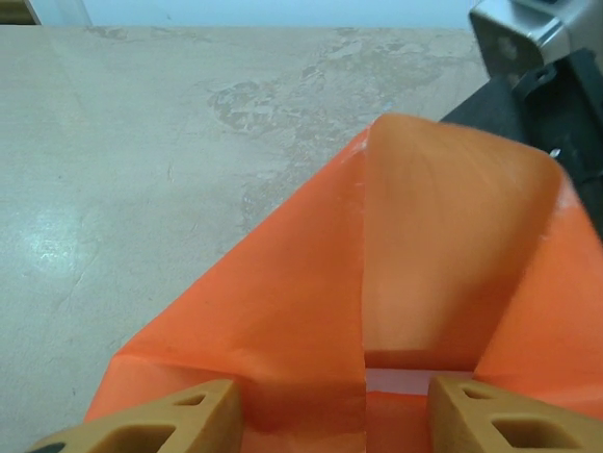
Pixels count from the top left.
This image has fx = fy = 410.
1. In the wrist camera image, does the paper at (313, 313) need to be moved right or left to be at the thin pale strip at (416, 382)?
right
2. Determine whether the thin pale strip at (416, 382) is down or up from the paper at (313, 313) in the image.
down
